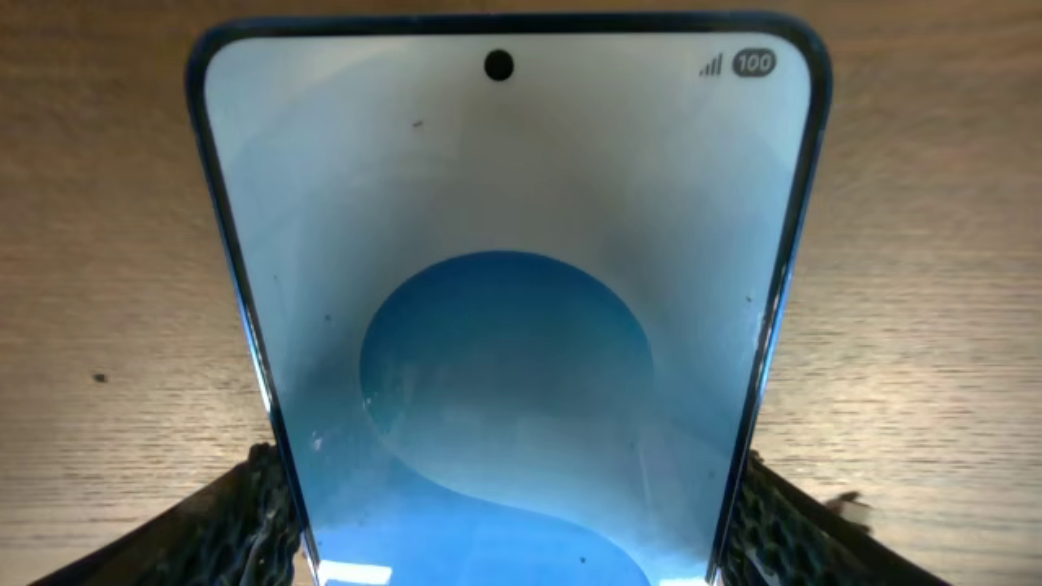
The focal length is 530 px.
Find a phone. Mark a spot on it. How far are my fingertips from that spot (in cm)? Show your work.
Where the fingertips would meet: pixel (517, 481), depth ≈ 9.5 cm
Phone: pixel (512, 184), depth ≈ 6.6 cm
Forward = object depth − fingertip depth = 6.6 − 9.5 = -2.9 cm
Right of the fingertips ≈ 0.0 cm
Down from the fingertips ≈ -4.7 cm
Distance = √(forward² + right² + down²) = √((-2.9)² + 0.0² + (-4.7)²) = 5.5 cm
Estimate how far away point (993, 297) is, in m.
0.142
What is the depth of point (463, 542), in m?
0.090
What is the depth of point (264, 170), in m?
0.065
